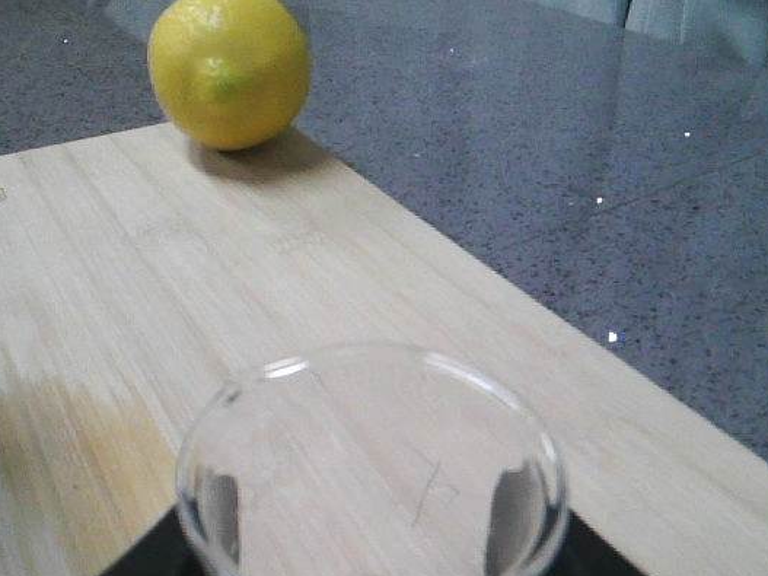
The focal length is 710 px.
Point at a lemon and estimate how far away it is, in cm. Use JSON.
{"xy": [228, 57], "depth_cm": 26.5}
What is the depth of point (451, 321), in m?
0.22
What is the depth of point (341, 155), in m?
0.36
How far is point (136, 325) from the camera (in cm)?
21.8
